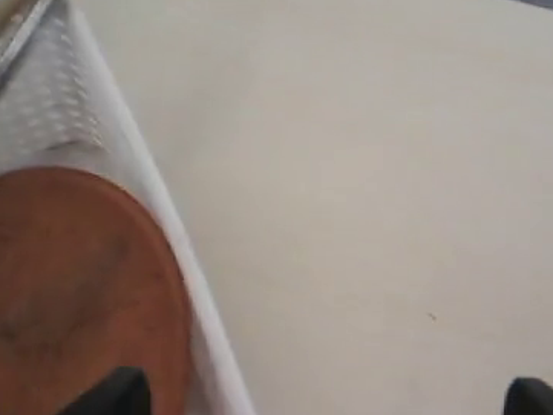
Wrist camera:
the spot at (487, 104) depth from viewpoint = 36 centimetres
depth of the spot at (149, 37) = 38 centimetres
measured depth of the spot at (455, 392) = 30 centimetres
